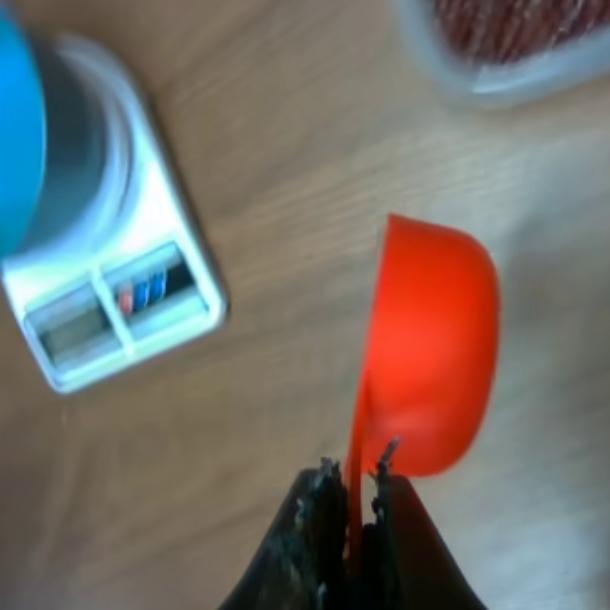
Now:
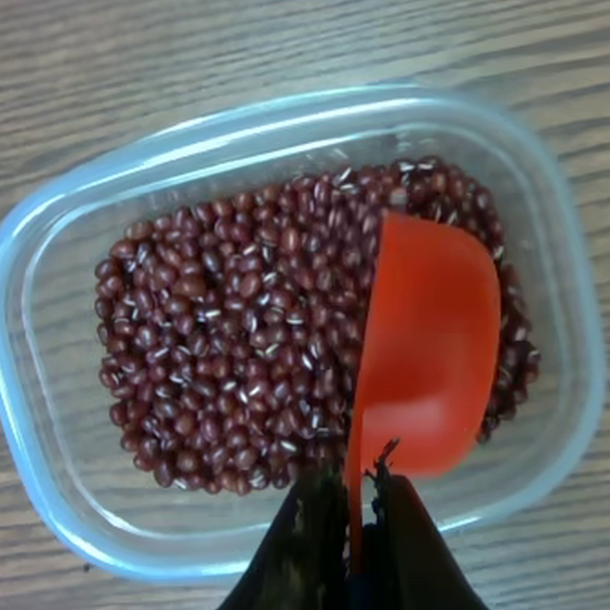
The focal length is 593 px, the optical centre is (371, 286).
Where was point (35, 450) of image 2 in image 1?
[420, 27]
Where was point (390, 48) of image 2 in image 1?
out of view
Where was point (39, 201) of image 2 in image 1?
out of view
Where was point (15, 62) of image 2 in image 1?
out of view
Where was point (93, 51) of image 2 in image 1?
out of view
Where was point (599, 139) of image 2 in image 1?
out of view
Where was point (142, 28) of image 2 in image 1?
out of view
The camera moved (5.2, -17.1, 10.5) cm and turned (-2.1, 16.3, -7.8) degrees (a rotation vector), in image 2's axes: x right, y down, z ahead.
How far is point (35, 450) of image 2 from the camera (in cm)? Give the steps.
Same point in image 1: (420, 27)
Lens distortion: small
With the camera's turn undone = (420, 27) rotated by (2.1, -16.3, 7.8) degrees = (287, -4)
Shift in y = -4 - 450 = -454 px
Pixels from centre = -4 - 286 = -290 px
Depth = (focal length * move down - pixels from centre * move ahead) / shift = (593 * (-17.1) - (-290) * 10.5) / (-454) = (-10140.3 - (-3045)) / (-454) = -7095.3 / (-454) = 15.6 cm
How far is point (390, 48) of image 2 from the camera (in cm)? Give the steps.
Same point in image 1: out of view, so can't triangulate
Estimated depth: about 21.4 cm
